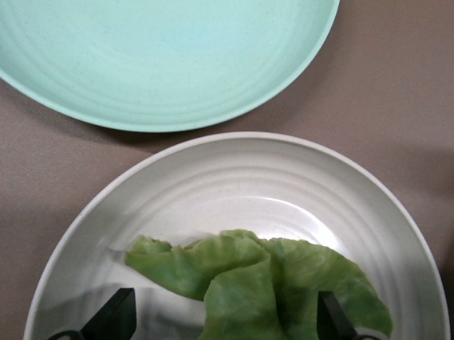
What translation, sideways and vertical only, points the jaws at the wrinkled green lettuce at (265, 292)? -> 1.9 centimetres right, 1.6 centimetres up
Shift needed to aim at the pale mint-green plate at (163, 59), excluding any forward motion? -> 3.4 centimetres left, 13.1 centimetres up
How far back from the lens is the pale mint-green plate at (163, 59)? -> around 16.4 centimetres
How should the TCP move, along its own three axes, to reach the beige plate at (252, 173)? -> 1.3 centimetres right, 7.0 centimetres up, 0.3 centimetres forward
